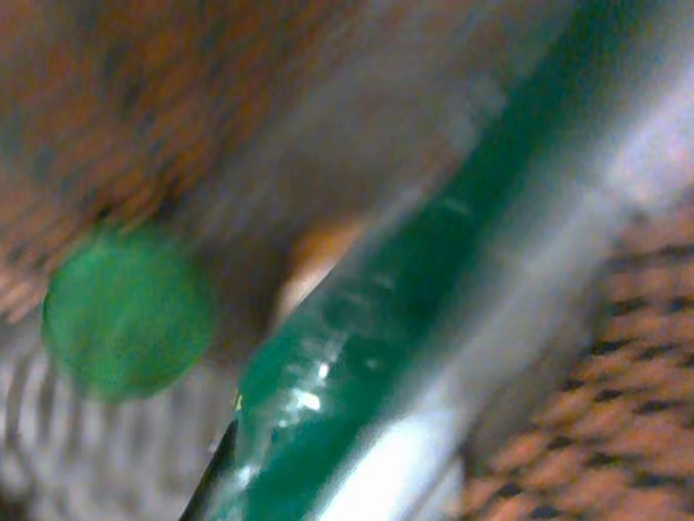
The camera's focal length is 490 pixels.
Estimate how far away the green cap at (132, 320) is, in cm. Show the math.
True size ~ 6.4 cm
Edges: (69, 257), (183, 371)
Size in pixels = sqrt((183 - 69)**2 + (371 - 257)**2) = 161 px
Distance = focal length * true size / size in pixels = 490 * 6.4 / 161 = 19.5 cm
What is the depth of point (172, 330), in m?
0.20
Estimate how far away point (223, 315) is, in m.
0.28
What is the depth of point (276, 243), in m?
0.29
